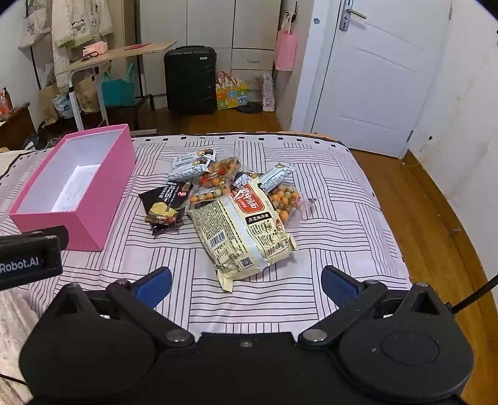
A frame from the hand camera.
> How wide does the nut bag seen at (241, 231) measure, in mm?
124
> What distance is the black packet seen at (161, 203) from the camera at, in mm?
411
